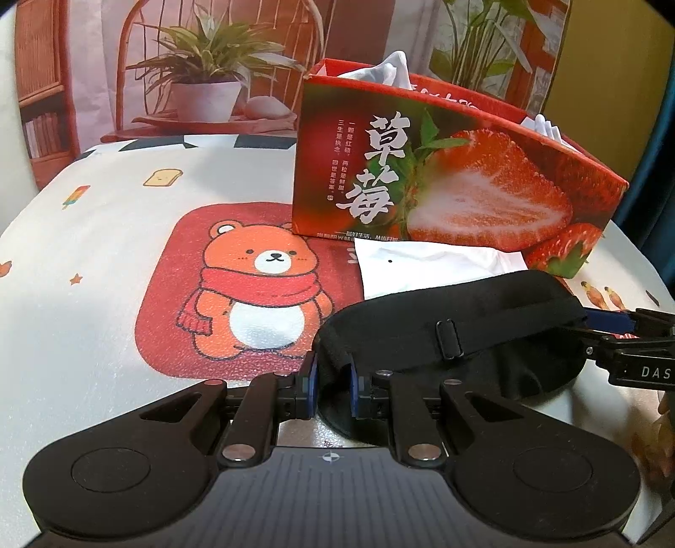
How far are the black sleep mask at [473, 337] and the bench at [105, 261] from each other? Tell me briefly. Roughly 26.9 cm.
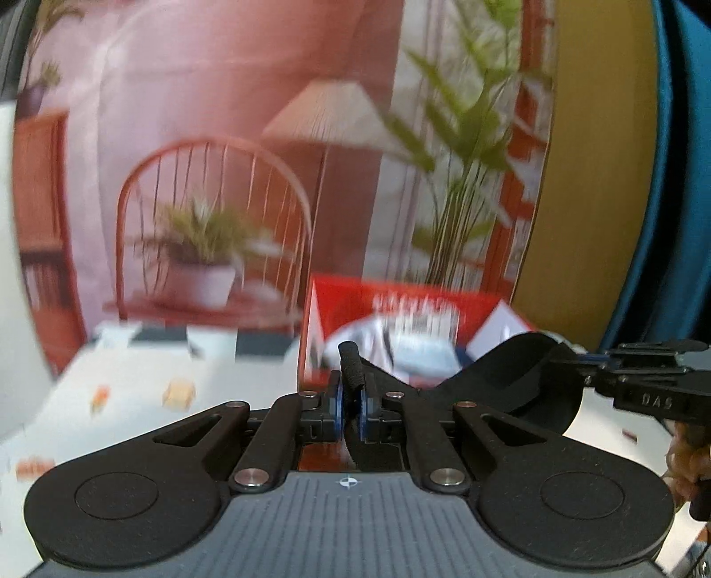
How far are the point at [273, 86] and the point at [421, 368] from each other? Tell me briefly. Roughly 51.9 cm.
